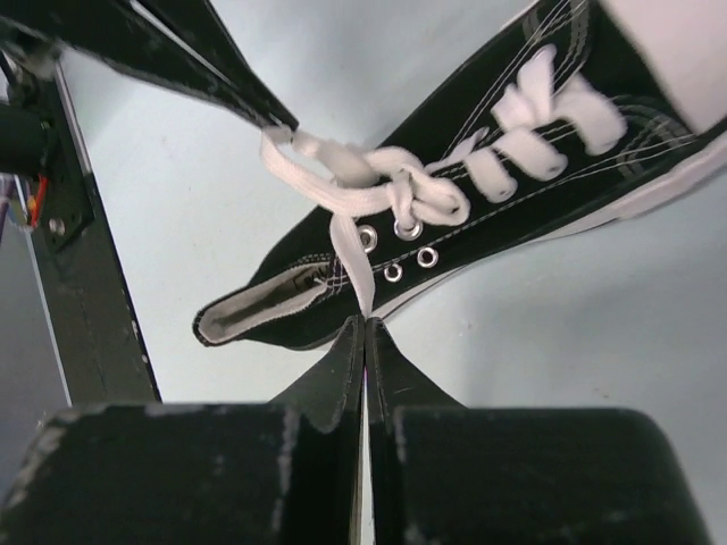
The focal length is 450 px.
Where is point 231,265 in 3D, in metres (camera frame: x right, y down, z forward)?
(-0.091, -0.007, 0.295)

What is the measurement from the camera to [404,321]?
227mm

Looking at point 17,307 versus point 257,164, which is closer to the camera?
point 257,164

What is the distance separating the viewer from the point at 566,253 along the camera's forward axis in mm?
187

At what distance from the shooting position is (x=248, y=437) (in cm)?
3.3

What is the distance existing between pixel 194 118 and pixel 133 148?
7.7cm

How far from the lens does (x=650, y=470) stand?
0.03 m

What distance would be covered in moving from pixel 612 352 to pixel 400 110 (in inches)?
5.93

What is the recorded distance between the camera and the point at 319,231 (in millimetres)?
206

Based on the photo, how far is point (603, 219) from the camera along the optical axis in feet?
0.53

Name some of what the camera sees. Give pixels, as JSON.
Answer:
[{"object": "single white lace strand", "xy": [345, 254]}]

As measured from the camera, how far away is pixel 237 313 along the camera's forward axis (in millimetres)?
203

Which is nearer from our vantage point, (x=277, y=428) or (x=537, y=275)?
(x=277, y=428)

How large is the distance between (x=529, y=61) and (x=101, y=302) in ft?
1.22

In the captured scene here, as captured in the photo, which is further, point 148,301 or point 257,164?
point 148,301

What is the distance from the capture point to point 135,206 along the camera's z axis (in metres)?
0.35

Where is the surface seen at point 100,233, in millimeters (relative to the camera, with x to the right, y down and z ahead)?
(-228, -36, 374)

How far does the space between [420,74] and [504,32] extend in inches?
2.23
